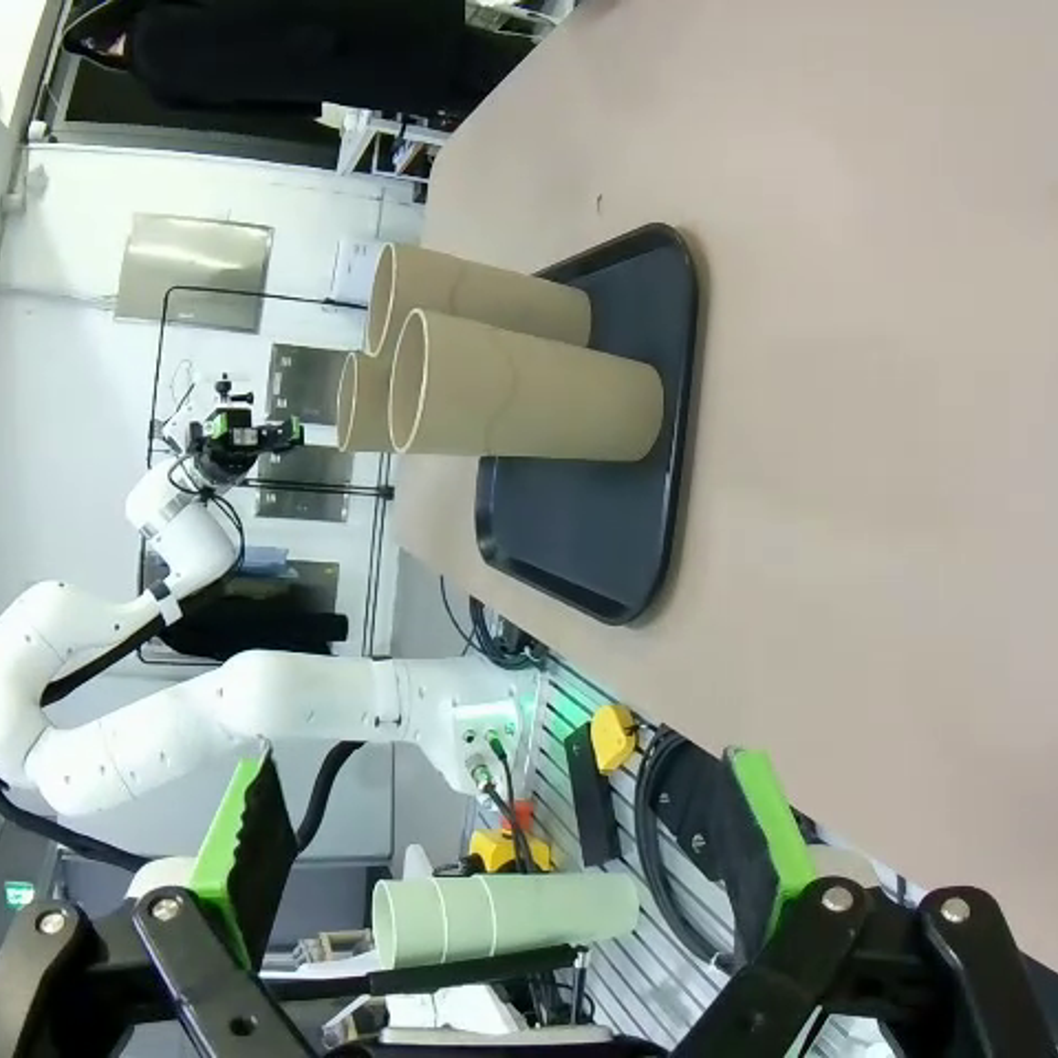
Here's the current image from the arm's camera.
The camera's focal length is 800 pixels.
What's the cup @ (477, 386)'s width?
About 7.1 centimeters

